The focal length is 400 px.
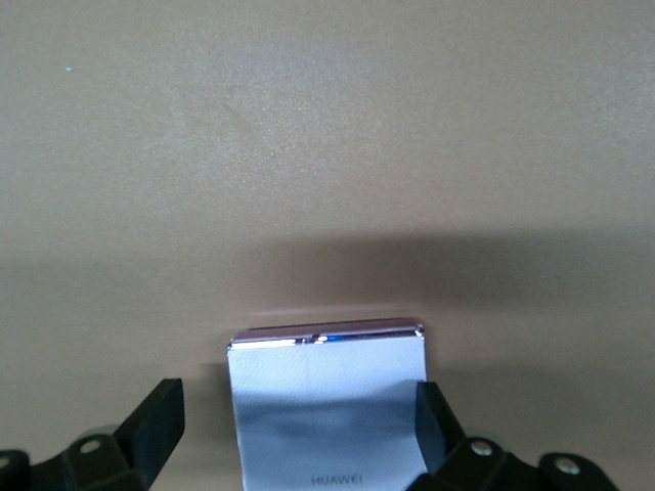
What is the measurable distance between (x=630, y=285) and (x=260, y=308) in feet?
0.479

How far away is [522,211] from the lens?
15.1cm

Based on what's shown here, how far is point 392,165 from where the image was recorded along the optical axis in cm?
15.2

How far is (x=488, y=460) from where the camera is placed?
0.099 metres

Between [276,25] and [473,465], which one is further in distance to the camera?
[276,25]

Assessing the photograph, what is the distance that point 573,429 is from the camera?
0.160 meters

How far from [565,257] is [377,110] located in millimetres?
92

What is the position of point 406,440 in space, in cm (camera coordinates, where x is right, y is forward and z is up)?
(2.9, 15.0, -7.4)

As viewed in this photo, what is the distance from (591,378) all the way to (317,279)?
4.60 inches

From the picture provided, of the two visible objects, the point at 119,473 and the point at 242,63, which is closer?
the point at 119,473

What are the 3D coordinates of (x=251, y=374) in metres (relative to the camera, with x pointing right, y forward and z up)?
(-0.030, 0.152, -0.049)

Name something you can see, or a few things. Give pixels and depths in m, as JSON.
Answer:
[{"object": "phone", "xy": [329, 405], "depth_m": 0.151}]

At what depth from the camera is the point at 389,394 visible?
0.490 ft

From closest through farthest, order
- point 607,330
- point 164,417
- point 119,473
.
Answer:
point 119,473 < point 164,417 < point 607,330

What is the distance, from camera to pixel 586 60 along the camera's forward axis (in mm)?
143

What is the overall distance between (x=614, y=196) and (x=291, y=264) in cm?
12.6

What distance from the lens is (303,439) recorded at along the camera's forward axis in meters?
0.153

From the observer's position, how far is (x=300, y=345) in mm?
150
